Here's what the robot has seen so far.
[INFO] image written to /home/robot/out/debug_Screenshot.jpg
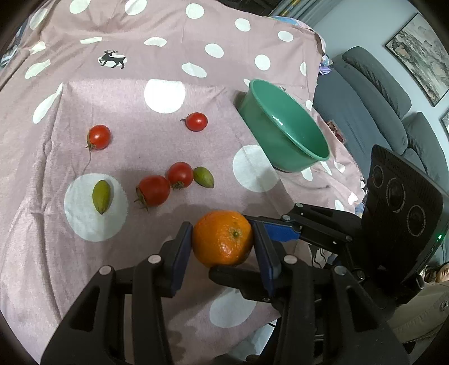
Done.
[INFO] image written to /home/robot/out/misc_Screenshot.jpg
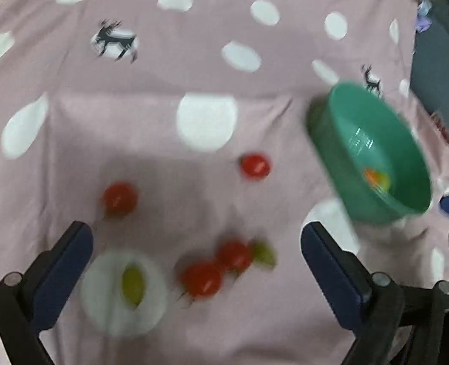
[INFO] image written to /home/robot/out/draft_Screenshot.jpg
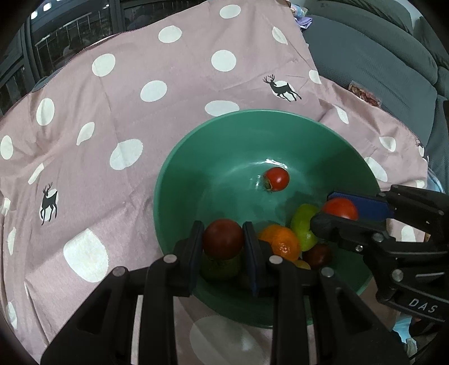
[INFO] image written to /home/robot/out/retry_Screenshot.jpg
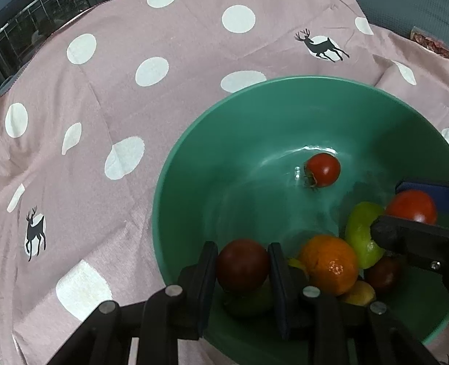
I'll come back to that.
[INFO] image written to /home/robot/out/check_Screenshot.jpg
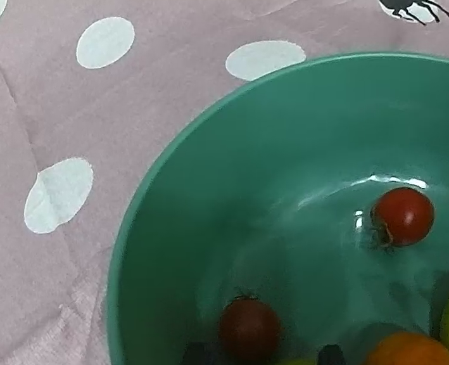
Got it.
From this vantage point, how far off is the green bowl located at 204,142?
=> Estimated at 16.5cm.
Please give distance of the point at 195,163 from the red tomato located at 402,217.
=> Just about 9.9cm.
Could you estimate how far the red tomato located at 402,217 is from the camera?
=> Maybe 17.2cm.
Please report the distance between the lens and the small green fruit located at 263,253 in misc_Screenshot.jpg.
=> The depth is 22.2cm.
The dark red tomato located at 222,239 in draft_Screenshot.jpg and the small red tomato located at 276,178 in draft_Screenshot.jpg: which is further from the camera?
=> I think the small red tomato.
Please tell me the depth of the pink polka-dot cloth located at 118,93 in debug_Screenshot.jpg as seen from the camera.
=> Roughly 18.3cm from the viewpoint.
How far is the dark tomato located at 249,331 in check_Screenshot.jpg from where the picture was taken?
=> 15.5cm from the camera.
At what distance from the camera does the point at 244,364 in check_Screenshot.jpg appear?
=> 15.6cm or so.
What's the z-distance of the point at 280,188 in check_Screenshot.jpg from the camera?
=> Depth: 19.7cm.
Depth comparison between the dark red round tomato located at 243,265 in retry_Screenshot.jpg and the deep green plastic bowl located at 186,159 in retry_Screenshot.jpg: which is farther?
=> I'd go with the deep green plastic bowl.
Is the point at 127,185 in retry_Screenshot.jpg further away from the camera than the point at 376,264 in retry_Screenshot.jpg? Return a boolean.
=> True
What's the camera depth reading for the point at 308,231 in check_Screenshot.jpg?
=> I'd say 19.6cm.
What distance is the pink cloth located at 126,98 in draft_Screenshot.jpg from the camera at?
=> It's roughly 33.3cm from the lens.
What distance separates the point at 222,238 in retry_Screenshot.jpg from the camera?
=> The camera is 17.2cm from the point at 222,238 in retry_Screenshot.jpg.
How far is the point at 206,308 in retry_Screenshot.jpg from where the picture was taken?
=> Looks like 8.0cm.
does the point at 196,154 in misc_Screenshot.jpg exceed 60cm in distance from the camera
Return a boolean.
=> False
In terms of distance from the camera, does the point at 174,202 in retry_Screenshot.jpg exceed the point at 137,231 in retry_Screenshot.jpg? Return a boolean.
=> False
